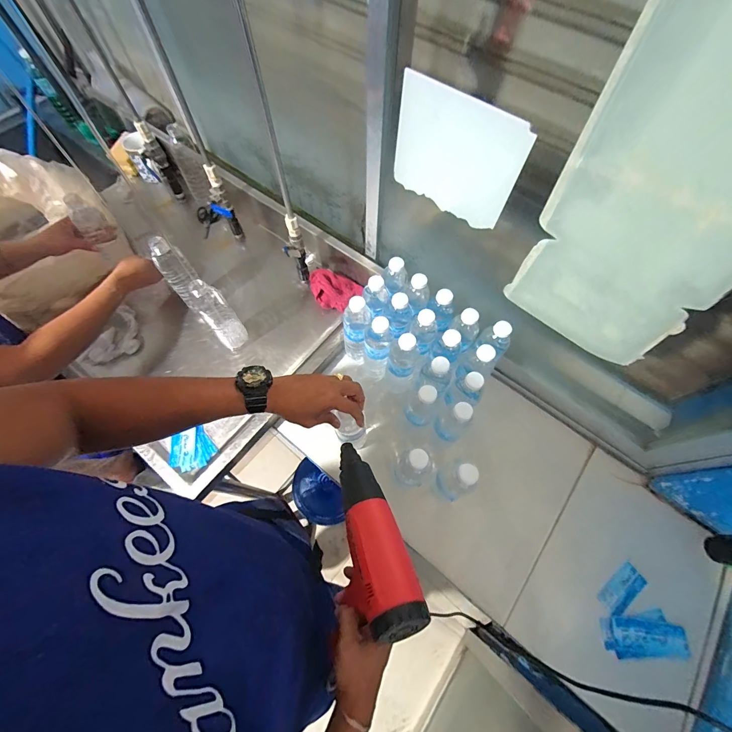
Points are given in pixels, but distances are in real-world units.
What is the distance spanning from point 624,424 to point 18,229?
151.2cm

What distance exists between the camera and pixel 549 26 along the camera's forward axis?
49.3 cm

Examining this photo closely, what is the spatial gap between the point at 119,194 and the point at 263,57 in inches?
21.45

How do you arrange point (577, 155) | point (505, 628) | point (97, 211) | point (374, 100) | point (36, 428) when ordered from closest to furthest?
point (36, 428)
point (577, 155)
point (374, 100)
point (505, 628)
point (97, 211)

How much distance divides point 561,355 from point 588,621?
0.485 m

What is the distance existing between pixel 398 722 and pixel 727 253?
5.080ft

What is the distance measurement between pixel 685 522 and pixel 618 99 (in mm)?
773

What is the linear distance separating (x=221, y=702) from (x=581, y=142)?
643 mm

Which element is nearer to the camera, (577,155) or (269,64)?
(577,155)

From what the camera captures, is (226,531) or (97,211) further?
(97,211)

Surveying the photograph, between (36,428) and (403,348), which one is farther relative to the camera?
(403,348)

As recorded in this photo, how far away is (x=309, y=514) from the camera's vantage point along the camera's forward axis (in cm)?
108.3

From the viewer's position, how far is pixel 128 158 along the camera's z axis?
91.7 cm

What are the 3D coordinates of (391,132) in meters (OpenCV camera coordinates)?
(0.042, -0.374, 0.538)

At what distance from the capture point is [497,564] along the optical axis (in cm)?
63.2

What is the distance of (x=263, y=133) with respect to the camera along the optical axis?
0.766 meters

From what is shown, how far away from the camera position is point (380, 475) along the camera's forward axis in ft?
2.328

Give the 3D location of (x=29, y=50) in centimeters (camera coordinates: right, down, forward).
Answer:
(-87.4, -82.1, 87.1)

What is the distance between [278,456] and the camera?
1.455m

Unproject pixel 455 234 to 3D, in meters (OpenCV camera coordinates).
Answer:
(0.173, -0.254, 0.646)

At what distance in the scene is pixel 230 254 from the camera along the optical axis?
0.907 m

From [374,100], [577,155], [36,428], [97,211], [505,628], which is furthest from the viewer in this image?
[97,211]

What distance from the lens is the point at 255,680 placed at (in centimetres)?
31.7
